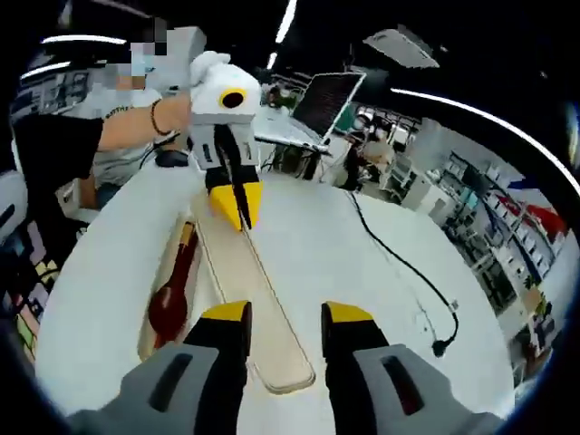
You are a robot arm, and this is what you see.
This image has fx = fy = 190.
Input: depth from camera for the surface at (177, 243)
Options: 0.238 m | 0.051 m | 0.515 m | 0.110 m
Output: 0.238 m
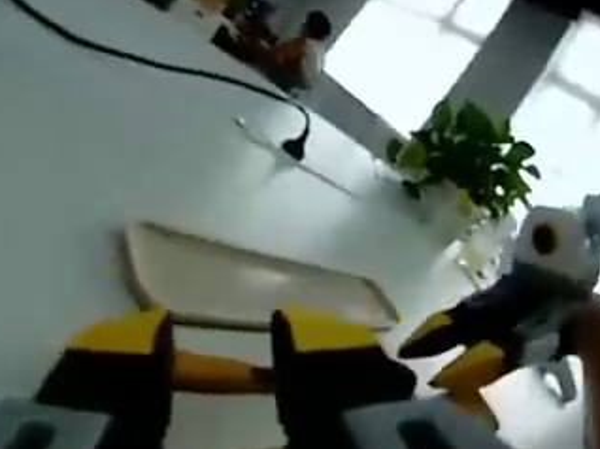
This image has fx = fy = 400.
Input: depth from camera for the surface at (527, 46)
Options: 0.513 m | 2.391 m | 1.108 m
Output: 2.391 m
